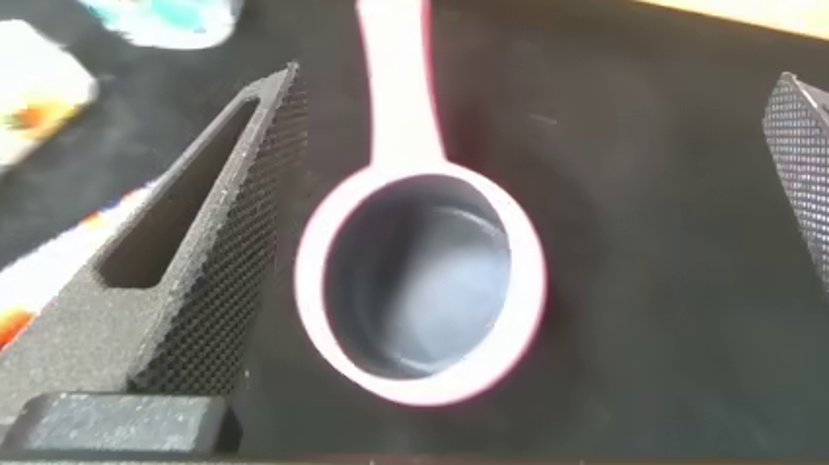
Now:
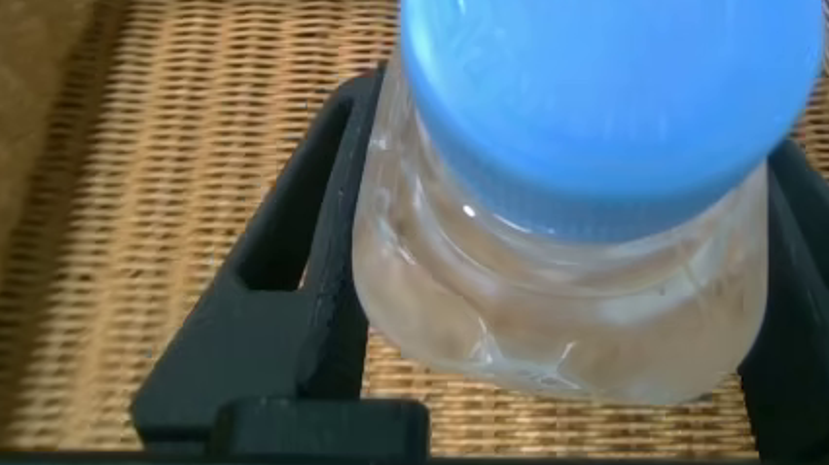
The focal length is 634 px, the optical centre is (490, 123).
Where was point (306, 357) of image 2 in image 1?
on the gripper
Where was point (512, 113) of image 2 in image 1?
out of view
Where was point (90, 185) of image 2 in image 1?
out of view
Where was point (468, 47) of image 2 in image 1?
out of view
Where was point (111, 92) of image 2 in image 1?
out of view
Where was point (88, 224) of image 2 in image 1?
out of view
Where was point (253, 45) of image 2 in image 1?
out of view
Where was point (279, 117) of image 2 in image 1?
out of view
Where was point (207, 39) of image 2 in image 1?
out of view
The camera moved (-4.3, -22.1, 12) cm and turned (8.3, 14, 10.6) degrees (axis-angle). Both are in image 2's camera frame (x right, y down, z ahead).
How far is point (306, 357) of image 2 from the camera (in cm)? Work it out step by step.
In image 1: it moves with the camera, so can't triangulate
Estimated depth ≈ 8.1 cm
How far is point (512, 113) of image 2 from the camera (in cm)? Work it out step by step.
In image 1: out of view, so can't triangulate
Estimated depth ≈ 6.5 cm
